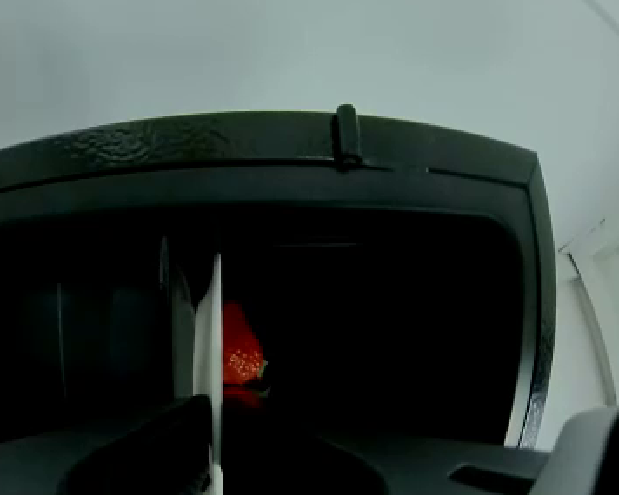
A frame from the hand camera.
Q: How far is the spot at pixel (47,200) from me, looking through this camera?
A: roughly 57 millimetres
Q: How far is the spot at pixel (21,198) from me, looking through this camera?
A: roughly 54 millimetres
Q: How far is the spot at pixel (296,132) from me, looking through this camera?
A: roughly 82 millimetres
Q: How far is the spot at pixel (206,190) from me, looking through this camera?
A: roughly 73 millimetres
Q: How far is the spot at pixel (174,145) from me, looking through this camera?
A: roughly 70 millimetres
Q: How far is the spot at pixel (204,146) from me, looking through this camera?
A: roughly 73 millimetres
